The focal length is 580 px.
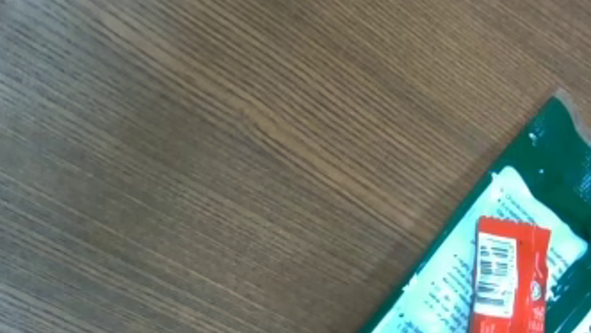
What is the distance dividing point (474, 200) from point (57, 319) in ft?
0.572

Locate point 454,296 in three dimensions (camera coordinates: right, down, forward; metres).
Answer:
(0.065, 0.054, 0.234)

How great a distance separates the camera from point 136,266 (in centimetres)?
22.1

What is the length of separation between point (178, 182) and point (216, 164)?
16mm

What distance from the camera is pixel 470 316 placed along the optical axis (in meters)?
0.231

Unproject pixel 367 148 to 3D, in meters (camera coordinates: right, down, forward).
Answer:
(0.030, -0.007, 0.243)

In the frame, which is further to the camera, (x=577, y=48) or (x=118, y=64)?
(x=577, y=48)

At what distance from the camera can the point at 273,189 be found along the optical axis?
23.3 centimetres

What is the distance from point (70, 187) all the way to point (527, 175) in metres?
0.190

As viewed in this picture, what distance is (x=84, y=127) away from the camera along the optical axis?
219mm

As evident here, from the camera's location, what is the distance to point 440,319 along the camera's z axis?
0.234m

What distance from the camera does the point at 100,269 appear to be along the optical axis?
0.716 feet

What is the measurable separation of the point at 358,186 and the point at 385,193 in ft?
0.040

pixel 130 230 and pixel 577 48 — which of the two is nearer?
pixel 130 230

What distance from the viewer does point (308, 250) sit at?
235 millimetres

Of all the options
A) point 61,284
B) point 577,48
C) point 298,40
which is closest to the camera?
point 61,284

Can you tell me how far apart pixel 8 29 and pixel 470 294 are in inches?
8.12

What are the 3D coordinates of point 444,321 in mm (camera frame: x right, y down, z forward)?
(61, 64, 234)

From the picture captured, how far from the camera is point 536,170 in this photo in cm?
25.4

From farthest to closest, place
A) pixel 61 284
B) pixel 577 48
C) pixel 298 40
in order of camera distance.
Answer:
1. pixel 577 48
2. pixel 298 40
3. pixel 61 284

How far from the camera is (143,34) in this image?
0.226 meters

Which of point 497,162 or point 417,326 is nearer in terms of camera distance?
point 417,326

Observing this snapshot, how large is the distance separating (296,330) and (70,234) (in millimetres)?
96
